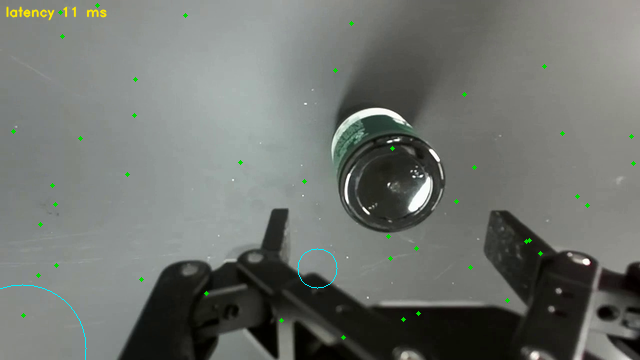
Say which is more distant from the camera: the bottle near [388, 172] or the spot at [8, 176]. Between the spot at [8, 176] and the bottle near [388, 172], the one that lies farther from the camera is the spot at [8, 176].
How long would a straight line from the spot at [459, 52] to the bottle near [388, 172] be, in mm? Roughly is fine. Straight-line distance, the spot at [459, 52] to the bottle near [388, 172]: 155 mm.
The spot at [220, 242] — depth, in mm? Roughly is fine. The distance from the camera to the spot at [220, 242] is 359 mm.
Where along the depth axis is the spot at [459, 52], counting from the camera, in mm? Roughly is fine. The spot at [459, 52] lies at roughly 300 mm from the camera.
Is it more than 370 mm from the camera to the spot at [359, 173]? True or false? False
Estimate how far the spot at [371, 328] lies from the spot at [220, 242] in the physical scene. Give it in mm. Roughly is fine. The straight-line distance between the spot at [220, 242] and the spot at [371, 328] is 303 mm.
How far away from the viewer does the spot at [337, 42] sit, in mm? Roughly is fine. From where the picture was taken, the spot at [337, 42] is about 293 mm away.
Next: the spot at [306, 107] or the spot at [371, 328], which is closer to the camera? Between the spot at [371, 328] and the spot at [306, 107], the nearer to the camera turns out to be the spot at [371, 328].
